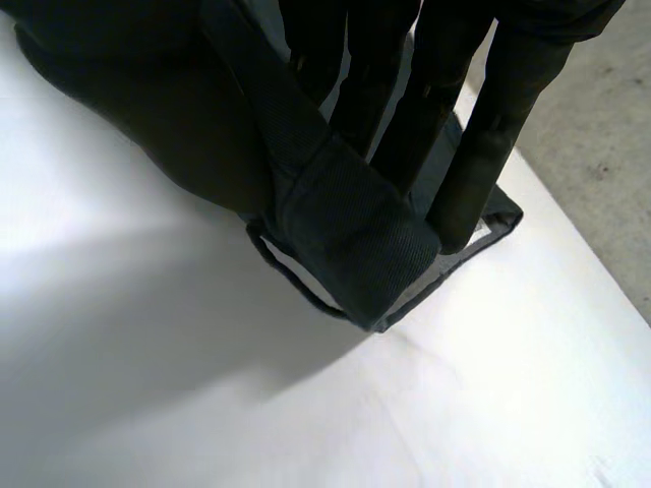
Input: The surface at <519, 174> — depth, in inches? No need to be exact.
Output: 23 in
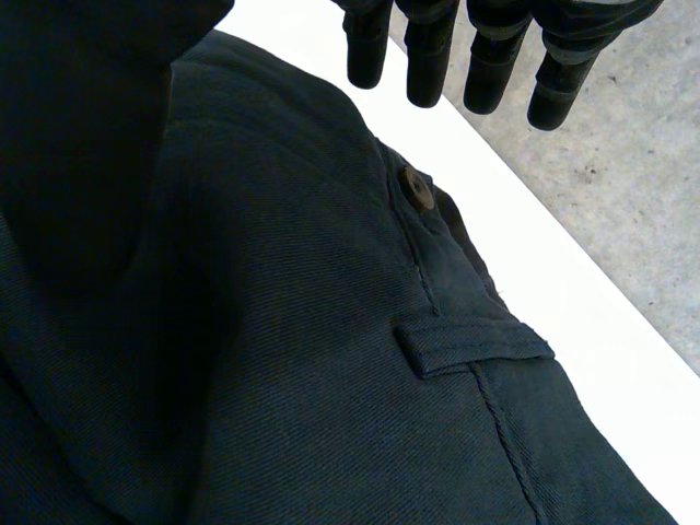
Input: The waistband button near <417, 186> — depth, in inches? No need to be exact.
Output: 6 in
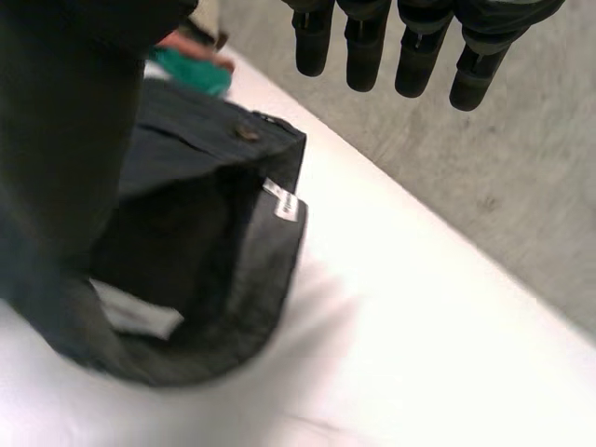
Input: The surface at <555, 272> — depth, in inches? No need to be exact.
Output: 22 in
